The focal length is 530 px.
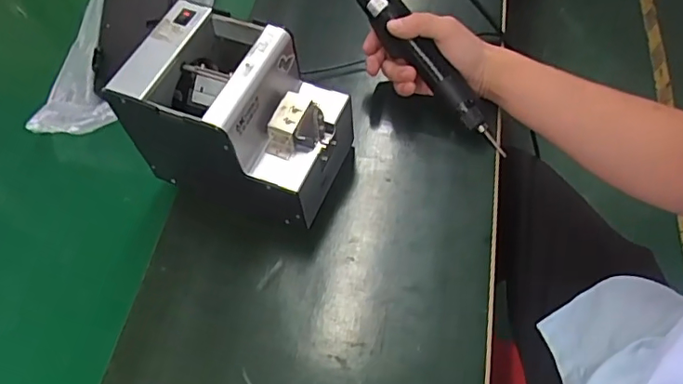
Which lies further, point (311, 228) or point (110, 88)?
point (311, 228)

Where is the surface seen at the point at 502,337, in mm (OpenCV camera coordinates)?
(216, 196, 698)

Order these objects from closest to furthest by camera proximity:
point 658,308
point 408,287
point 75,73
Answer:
point 408,287 < point 658,308 < point 75,73

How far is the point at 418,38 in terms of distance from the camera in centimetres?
56.5

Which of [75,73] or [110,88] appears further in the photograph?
[75,73]

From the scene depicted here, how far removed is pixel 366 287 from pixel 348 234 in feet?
0.20

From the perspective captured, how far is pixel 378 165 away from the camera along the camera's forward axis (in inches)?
22.88

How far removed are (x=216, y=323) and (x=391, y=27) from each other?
1.141ft

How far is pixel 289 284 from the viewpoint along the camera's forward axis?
521 mm

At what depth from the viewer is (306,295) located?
510 mm

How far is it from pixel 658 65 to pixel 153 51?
5.067ft

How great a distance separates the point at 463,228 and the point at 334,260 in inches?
5.34

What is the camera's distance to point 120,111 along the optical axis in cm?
48.7

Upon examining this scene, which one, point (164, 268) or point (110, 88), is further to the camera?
point (164, 268)

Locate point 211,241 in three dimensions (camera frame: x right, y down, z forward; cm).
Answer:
(-13.2, 5.1, 54.9)

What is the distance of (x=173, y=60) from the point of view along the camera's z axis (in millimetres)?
497

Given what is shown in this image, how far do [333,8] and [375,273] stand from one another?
40.6cm

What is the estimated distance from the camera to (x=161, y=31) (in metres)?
0.50

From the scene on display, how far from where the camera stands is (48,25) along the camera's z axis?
2.950ft

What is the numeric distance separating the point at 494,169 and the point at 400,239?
0.14 meters

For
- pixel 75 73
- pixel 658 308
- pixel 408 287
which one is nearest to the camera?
pixel 408 287

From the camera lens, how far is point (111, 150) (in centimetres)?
64.5

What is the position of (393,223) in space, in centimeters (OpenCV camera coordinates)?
(5.4, 3.3, 54.4)
